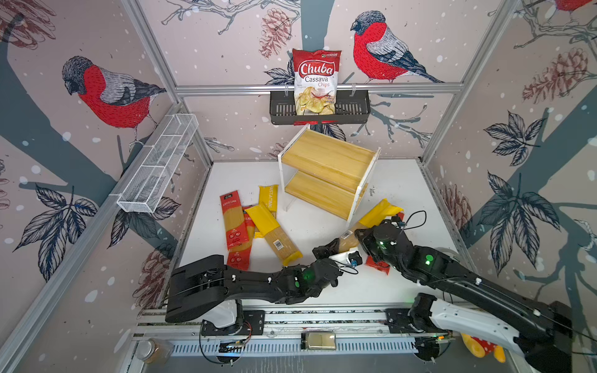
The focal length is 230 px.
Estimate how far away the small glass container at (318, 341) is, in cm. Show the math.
Edges: (300, 341), (337, 341)
Real size ≈ 11.2 cm
Size in pixels = 337 - 300 = 37 px
Depth = focal length × real size / size in pixels = 230 × 11.2 / 37 = 69.6 cm
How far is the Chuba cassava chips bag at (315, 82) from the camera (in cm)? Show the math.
Edges: (293, 82), (337, 82)
Real size ≈ 16.7 cm
Size in pixels = 337 - 293 = 44 px
Depth = focal length × real size / size in pixels = 230 × 16.7 / 44 = 87.3 cm
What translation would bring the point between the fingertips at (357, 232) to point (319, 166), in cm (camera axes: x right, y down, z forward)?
-12.8, -22.3, -0.2
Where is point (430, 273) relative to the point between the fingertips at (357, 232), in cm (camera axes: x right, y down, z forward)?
10.4, 3.2, -25.9
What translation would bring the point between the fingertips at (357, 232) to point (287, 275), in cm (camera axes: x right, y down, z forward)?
-22.2, 7.2, -17.6
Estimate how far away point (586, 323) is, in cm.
55.3
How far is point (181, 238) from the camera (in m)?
1.001
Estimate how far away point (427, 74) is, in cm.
92.9
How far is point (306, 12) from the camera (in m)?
0.785
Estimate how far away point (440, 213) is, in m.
1.032
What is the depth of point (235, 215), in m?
0.986
